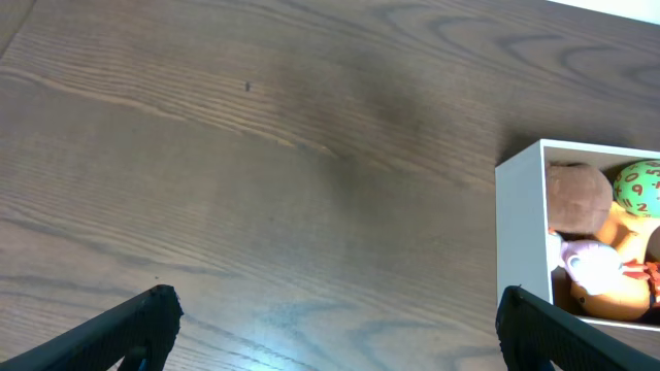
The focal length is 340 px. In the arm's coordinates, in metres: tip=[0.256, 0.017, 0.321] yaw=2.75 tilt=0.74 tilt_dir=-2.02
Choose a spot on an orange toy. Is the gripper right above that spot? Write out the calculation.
Orange toy: pixel (622, 304)
Going straight down, the gripper lands at: (317, 287)
Gap right in the image ≈ 0.332 m
Gap up in the image ≈ -0.016 m
Image right, in the arm's axes = (cos(yaw), sin(yaw)) = (cos(2.75), sin(2.75)) = (-0.924, 0.382)
Image up, in the arm's axes = (-sin(yaw), cos(yaw)) = (-0.382, -0.924)
Move = gap right × image right + gap up × image up = 0.332 × (-0.924, 0.382) + (-0.016) × (-0.382, -0.924) = (-0.301, 0.142) m
New position = tip + move = (0.256, 0.017) + (-0.301, 0.142) = (-0.045, 0.159) m
Distance to move = √((-0.301)² + 0.142²) = 0.333 m
Lined up (within 0.02 m)? 0.333 ≥ 0.02, so no
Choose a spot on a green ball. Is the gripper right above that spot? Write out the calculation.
Green ball: pixel (637, 179)
Going straight down, the gripper lands at: (317, 287)
Gap right in the image ≈ 0.350 m
Gap up in the image ≈ 0.115 m
Image right, in the arm's axes = (cos(yaw), sin(yaw)) = (cos(2.75), sin(2.75)) = (-0.924, 0.382)
Image up, in the arm's axes = (-sin(yaw), cos(yaw)) = (-0.382, -0.924)
Move = gap right × image right + gap up × image up = 0.350 × (-0.924, 0.382) + 0.115 × (-0.382, -0.924) = (-0.367, 0.027) m
New position = tip + move = (0.256, 0.017) + (-0.367, 0.027) = (-0.111, 0.044) m
Distance to move = √((-0.367)² + 0.027²) = 0.368 m
Lined up (within 0.02 m)? 0.368 ≥ 0.02, so no
